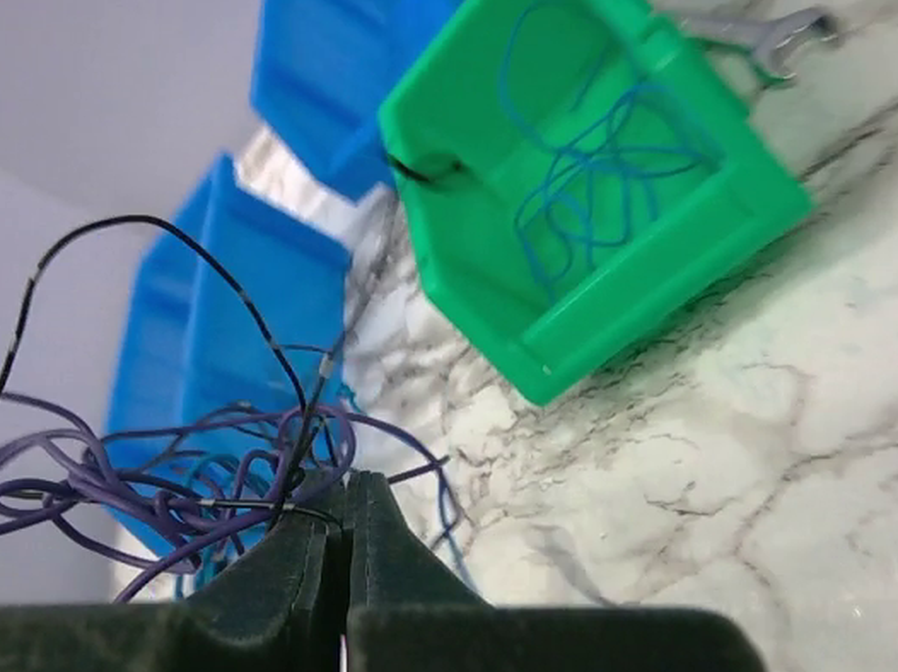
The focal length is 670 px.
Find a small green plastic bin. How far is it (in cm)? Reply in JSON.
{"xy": [444, 118], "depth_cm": 34.8}
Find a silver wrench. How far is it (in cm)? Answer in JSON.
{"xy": [770, 41], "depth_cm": 26.3}
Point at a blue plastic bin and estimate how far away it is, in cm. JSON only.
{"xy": [333, 48], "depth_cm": 48.9}
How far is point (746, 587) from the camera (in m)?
0.214
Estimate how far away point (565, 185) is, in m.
0.326
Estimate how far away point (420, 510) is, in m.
0.338
